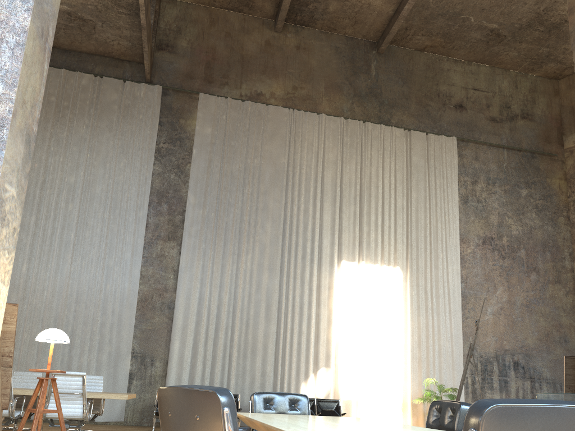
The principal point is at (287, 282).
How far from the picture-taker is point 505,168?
15254 mm

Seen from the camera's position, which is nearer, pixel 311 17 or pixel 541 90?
pixel 311 17

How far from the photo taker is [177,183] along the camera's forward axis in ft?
42.0

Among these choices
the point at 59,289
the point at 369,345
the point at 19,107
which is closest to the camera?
the point at 19,107

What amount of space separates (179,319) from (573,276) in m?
11.7

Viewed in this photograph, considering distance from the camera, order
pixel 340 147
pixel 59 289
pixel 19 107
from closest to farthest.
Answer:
pixel 19 107, pixel 59 289, pixel 340 147

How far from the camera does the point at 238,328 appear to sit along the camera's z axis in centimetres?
1223

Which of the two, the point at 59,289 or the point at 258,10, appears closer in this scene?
the point at 59,289

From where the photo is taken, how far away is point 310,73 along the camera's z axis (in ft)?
47.2

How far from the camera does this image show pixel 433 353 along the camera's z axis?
13.2 meters

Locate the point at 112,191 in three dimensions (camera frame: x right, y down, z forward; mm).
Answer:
(-4325, -2254, 12202)

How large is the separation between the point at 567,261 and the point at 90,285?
13616 millimetres

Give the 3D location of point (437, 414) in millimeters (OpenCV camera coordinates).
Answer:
(1248, 1100, 4101)

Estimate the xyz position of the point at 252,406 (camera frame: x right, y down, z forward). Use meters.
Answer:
(-0.34, 1.22, 4.83)

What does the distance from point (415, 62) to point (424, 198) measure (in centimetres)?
459

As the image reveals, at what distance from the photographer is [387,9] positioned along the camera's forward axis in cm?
1385

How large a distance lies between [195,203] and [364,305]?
5.15 meters

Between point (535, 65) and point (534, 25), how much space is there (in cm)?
191

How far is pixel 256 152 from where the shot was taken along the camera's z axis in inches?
524

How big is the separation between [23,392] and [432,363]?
32.7ft

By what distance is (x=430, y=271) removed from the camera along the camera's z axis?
13.7 metres

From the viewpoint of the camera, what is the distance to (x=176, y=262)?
1236 cm

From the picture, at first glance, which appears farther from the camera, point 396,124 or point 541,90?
point 541,90
